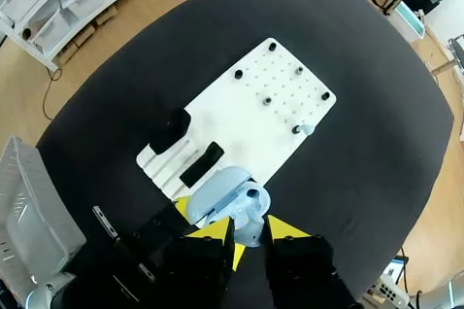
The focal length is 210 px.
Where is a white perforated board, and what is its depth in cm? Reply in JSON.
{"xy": [232, 116], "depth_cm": 29.2}
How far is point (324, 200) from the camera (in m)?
0.303
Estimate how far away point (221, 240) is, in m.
0.085
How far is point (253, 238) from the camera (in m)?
0.108
